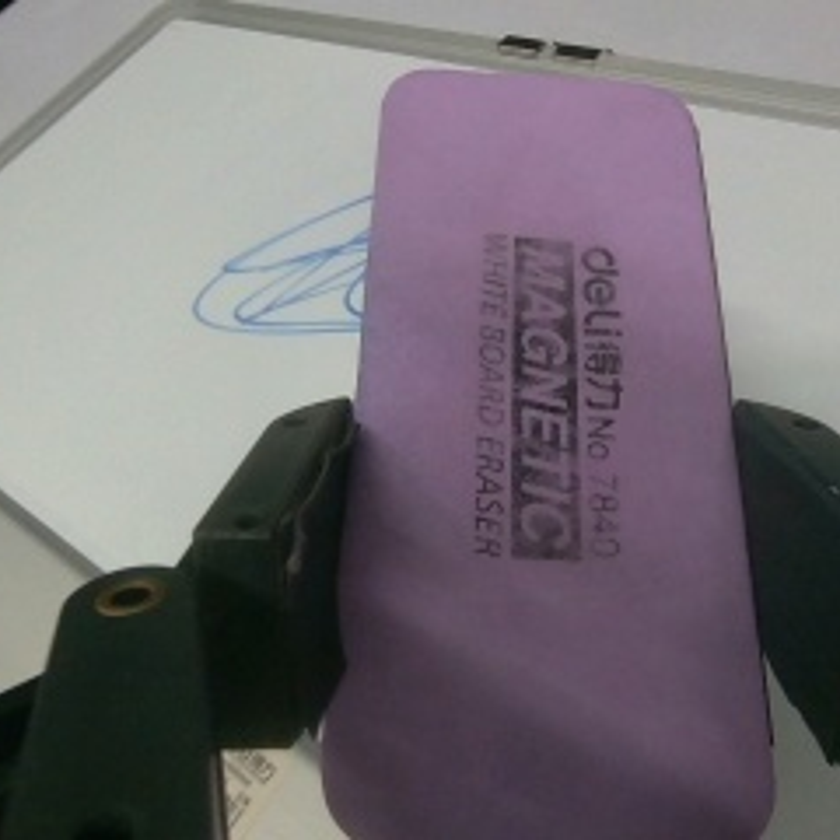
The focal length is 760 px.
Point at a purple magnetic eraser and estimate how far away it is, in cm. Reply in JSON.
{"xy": [544, 712], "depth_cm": 8.2}
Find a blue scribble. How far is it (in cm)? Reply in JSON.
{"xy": [281, 288], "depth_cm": 26.6}
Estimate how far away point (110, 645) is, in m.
0.059
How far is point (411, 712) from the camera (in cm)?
8.2
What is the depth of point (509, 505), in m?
0.090
